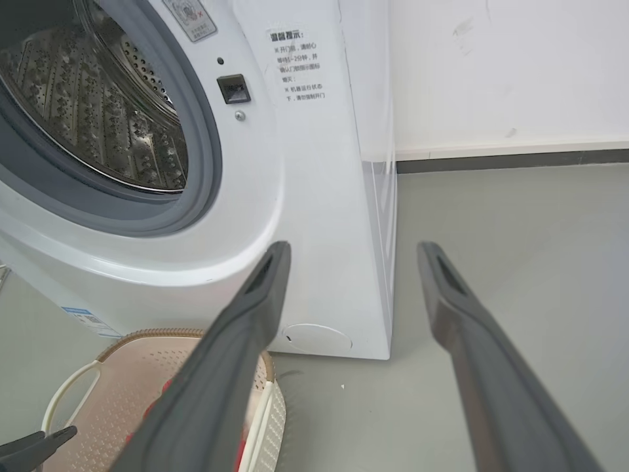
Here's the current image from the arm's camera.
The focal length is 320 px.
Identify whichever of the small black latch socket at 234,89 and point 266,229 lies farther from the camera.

Point 266,229.

